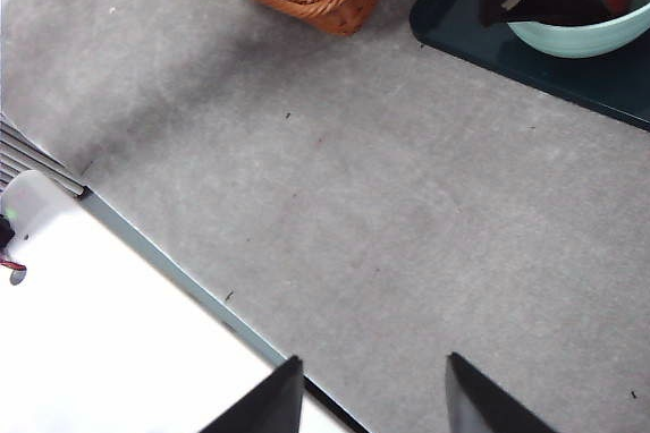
> How far past the fingertips, in the pointing direction, is the teal bowl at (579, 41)? In cm, please. Just the number.
22.6
> What side-to-side motion aligns the claw with the teal bowl? In cm, please. Just the number. Positive means right.
12.3
